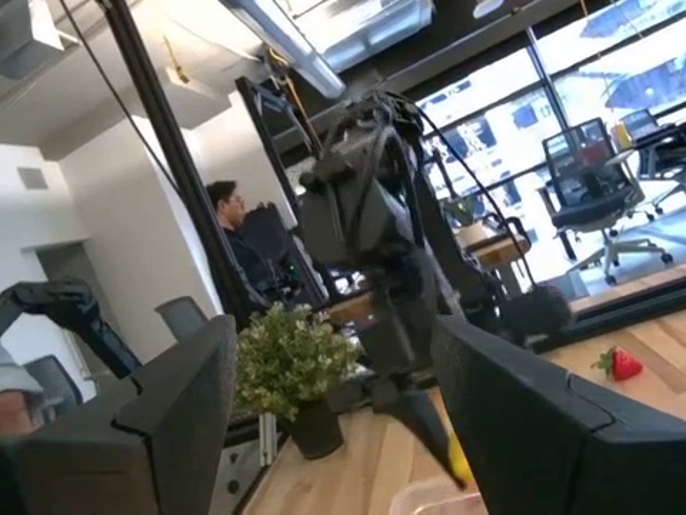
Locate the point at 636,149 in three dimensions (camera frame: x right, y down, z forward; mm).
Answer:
(2377, -879, 3980)

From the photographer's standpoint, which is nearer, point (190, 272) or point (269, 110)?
point (269, 110)

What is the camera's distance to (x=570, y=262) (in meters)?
4.208

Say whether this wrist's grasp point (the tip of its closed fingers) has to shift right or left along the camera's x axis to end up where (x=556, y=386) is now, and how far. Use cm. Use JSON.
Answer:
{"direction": "right", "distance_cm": 3.2}

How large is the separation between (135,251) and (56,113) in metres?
1.295

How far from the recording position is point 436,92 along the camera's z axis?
14.406ft

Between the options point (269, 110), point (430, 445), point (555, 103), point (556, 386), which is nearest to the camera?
point (556, 386)

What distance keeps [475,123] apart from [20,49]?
355.0cm

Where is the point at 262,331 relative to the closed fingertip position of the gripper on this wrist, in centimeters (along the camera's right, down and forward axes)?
(-11.5, 8.5, 53.7)

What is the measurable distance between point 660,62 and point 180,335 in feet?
14.501

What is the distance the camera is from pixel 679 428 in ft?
0.212

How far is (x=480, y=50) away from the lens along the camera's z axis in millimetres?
4278

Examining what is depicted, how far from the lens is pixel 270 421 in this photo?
0.770 meters

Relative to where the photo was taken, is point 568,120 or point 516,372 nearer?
point 516,372

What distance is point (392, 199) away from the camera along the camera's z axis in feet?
1.046

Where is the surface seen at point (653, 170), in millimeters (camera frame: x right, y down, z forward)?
(2770, -775, 4395)

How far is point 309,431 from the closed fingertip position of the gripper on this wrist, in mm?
597

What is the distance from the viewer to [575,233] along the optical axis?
4.120m

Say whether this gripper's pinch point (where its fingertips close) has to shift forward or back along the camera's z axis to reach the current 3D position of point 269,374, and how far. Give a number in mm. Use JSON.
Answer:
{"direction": "forward", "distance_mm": 505}

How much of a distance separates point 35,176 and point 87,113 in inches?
28.90

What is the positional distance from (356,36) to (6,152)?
10.273 feet

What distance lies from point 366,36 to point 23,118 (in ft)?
9.475

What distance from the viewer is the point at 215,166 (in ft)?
13.802

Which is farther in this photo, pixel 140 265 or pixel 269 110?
pixel 140 265

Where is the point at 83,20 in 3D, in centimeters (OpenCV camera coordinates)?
(-166.7, -152.3, 282.3)

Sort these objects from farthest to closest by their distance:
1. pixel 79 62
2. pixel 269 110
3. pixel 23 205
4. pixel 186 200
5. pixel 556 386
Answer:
pixel 23 205, pixel 79 62, pixel 269 110, pixel 186 200, pixel 556 386

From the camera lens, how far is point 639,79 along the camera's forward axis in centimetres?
415.5
